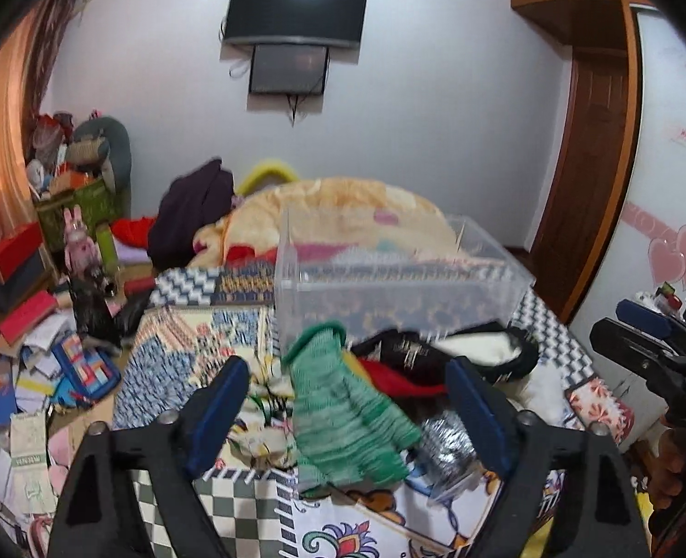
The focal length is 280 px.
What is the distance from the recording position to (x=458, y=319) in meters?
0.261

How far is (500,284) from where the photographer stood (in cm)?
23.8

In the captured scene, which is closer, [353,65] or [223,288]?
[223,288]

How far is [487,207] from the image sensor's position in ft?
6.275

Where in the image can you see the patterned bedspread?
(338, 548)

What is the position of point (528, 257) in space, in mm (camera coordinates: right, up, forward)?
(1667, 198, 2143)

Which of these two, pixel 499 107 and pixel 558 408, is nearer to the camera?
pixel 558 408

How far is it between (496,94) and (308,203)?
1657 mm

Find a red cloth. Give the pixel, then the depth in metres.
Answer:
(393,380), 0.175 metres

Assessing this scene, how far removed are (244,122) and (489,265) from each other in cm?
149.8

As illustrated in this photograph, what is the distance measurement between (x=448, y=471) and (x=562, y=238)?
2.360m

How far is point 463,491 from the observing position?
14.3cm

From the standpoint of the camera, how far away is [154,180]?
1.349m

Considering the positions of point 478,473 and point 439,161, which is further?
point 439,161

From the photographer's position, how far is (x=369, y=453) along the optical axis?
0.129 metres

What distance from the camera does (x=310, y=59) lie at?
3.718ft

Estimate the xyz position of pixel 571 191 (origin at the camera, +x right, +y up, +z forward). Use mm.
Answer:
(1780, 694, 1587)

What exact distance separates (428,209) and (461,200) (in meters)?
1.101

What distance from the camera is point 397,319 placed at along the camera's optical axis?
0.247 metres
